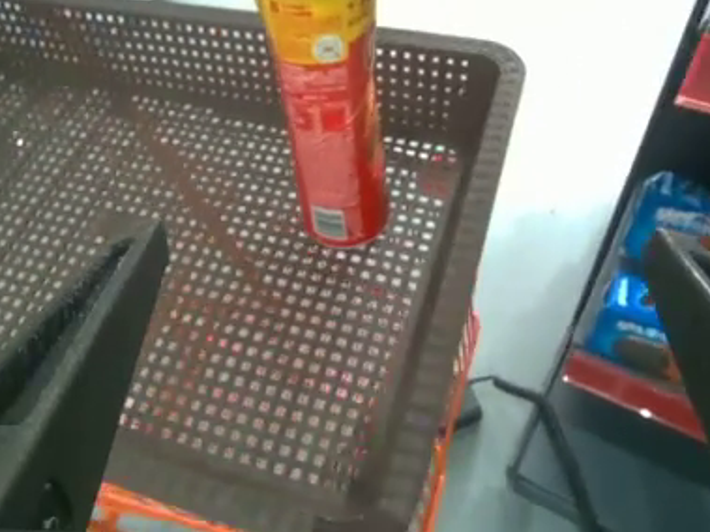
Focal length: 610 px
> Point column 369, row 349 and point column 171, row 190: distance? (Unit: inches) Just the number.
8.2
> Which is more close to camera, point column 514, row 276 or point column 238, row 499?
point column 238, row 499
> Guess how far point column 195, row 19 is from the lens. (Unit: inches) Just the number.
18.9
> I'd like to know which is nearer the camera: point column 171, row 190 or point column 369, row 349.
point column 369, row 349
